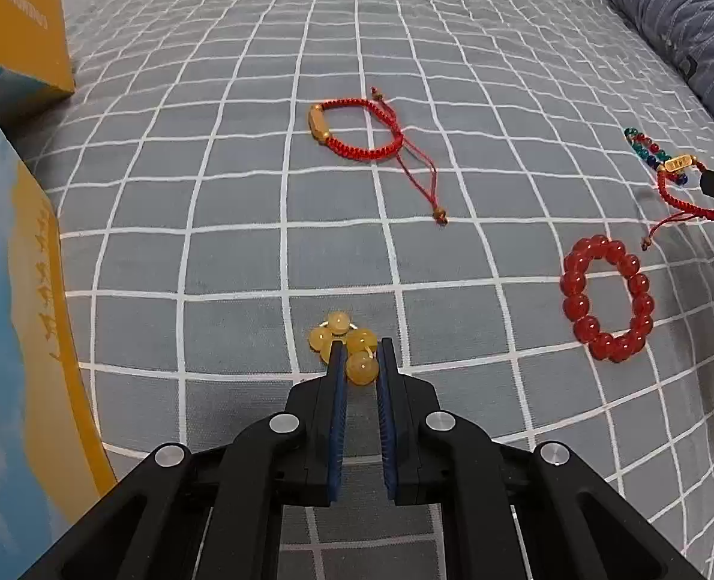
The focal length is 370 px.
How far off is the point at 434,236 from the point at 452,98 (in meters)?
0.134

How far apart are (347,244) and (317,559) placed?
0.140 metres

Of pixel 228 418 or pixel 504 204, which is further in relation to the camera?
pixel 504 204

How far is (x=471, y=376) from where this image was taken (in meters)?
0.151

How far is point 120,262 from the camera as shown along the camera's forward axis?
0.157 meters

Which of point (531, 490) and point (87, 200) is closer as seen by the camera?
point (531, 490)

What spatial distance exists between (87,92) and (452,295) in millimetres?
343

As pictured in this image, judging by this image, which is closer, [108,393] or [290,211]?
[108,393]

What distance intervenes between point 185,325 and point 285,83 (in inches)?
7.34

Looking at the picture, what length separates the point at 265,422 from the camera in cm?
7.9

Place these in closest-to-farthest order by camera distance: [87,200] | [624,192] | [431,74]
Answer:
[87,200] → [624,192] → [431,74]

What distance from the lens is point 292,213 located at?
178 mm

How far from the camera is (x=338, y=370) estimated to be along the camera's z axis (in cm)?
10.5

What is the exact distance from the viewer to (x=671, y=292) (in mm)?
179

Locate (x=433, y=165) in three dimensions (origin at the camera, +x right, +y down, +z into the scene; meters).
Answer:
(0.043, -0.070, 0.196)

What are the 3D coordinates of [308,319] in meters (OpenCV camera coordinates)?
(-0.020, 0.013, 0.156)

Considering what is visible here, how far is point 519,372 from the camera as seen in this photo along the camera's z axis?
153mm

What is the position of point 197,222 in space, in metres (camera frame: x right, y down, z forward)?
(-0.081, -0.033, 0.172)

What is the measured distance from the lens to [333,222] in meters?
0.177

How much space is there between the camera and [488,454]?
6.9 cm

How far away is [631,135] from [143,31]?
52.1 centimetres

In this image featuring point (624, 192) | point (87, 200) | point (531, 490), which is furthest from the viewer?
point (624, 192)

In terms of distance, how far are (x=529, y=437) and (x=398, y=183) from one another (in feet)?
0.468
